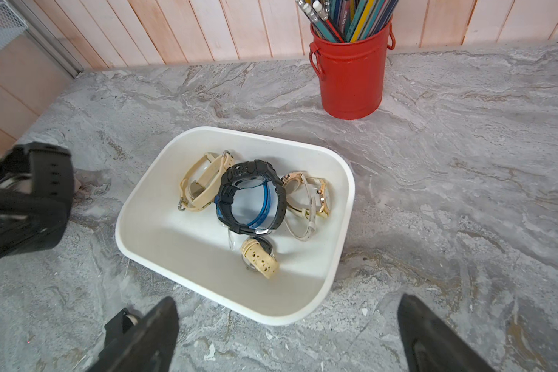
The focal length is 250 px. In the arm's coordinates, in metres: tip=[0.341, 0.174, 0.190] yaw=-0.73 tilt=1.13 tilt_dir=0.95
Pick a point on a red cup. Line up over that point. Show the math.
Red cup: pixel (351, 76)
Where the gripper would land: (336, 350)
Offset right in the image ≈ 0.052 m
Offset up in the image ≈ 0.263 m
Image right, in the arm's axes = (cos(yaw), sin(yaw)) = (cos(-0.73), sin(-0.73)) = (0.745, -0.667)
Image up, in the arm's axes = (-sin(yaw), cos(yaw)) = (0.667, 0.745)
Move = offset right · image right + offset up · image up = 0.052 · (0.745, -0.667) + 0.263 · (0.667, 0.745) = (0.214, 0.161) m
Goal = tip + move = (0.341, 0.174) + (0.214, 0.161) = (0.555, 0.335) m
Distance to move = √(0.214² + 0.161²) = 0.268 m
Lined up before moving (within 0.02 m)? 0.268 ≥ 0.02, so no
